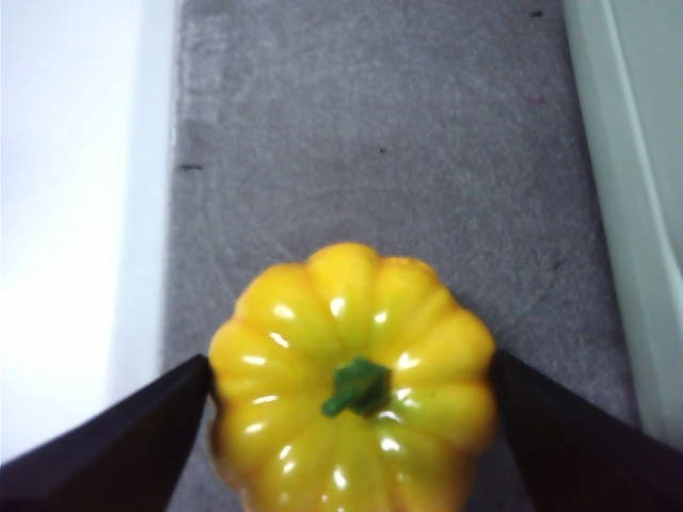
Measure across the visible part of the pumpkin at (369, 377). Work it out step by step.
Real span ≈ 6.3 cm
Opposite edges: (215, 377), (486, 377)
Span in pixels = 486 - 215 = 271 px
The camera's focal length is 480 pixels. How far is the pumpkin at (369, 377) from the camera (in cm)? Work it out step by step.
Distance = focal length × real span / span in pixels = 480 × 6.3 / 271 = 11.2 cm
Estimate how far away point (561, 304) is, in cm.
17.1
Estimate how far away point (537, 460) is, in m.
0.098
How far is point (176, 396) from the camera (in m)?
0.103
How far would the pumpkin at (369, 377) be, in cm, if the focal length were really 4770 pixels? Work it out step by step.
Distance = focal length × real span / span in pixels = 4770 × 6.3 / 271 = 110.9 cm
